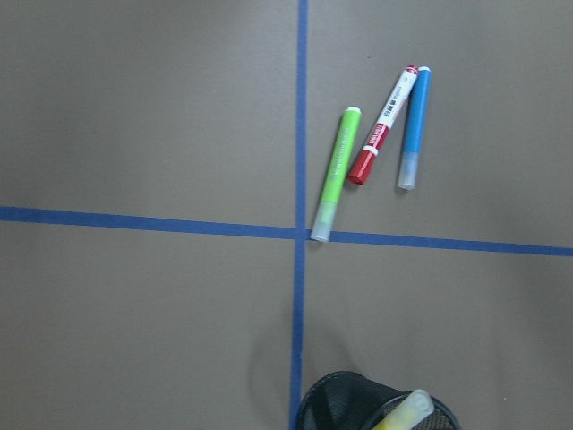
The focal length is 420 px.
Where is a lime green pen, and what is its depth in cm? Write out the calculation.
Pixel: (351, 118)
Edges: (318, 241), (354, 107)
Size in pixels = √((354 − 318)² + (241 − 107)²) = 139 px
Real size ≈ 13.4 cm
Distance from the camera = focal length × real size ÷ size in pixels = 420 × 13.4 ÷ 139 = 40.5 cm
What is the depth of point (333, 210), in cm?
37.2
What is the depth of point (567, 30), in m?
0.54
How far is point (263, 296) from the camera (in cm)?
34.9
